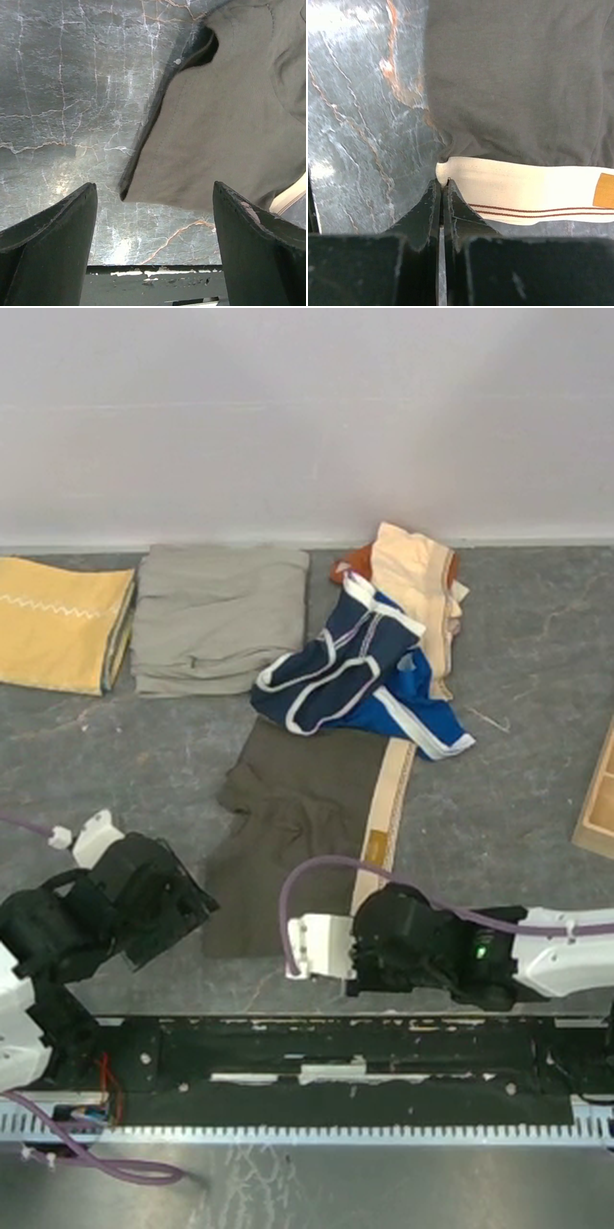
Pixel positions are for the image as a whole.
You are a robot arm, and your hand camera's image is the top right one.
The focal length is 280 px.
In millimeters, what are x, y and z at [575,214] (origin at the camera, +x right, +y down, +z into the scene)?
(74, 40, 185)

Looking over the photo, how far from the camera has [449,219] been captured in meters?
0.090

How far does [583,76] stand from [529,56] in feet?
0.126

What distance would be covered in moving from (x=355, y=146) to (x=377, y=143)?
1.1cm

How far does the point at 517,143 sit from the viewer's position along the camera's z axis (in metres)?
0.163

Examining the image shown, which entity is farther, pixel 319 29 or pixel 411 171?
pixel 411 171

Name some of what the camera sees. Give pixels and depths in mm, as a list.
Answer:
- underwear (533, 82): 162 mm

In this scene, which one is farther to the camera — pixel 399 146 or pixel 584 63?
pixel 584 63

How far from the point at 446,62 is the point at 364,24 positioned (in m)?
0.043

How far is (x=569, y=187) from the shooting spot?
0.178 m

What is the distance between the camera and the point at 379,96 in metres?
0.135

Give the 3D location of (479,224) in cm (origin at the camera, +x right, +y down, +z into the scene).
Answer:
(0.6, 2.2, 8.7)

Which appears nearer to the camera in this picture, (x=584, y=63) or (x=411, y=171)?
(x=411, y=171)

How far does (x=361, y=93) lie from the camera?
132 mm

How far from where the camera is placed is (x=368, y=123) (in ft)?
0.444

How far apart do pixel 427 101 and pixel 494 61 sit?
0.142 ft

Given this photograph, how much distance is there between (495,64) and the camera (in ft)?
0.501

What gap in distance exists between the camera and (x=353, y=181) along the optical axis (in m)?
0.138
